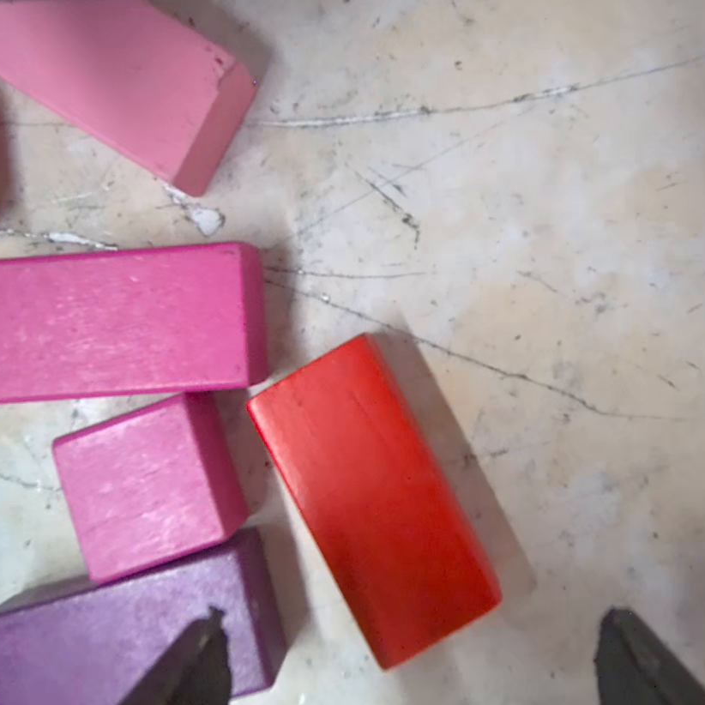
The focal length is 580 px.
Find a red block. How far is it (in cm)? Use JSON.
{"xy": [372, 495], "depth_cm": 12.0}
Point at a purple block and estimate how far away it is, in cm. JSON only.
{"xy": [111, 649], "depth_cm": 12.2}
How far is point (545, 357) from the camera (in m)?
0.134
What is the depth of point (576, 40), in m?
0.135
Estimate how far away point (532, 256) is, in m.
0.135
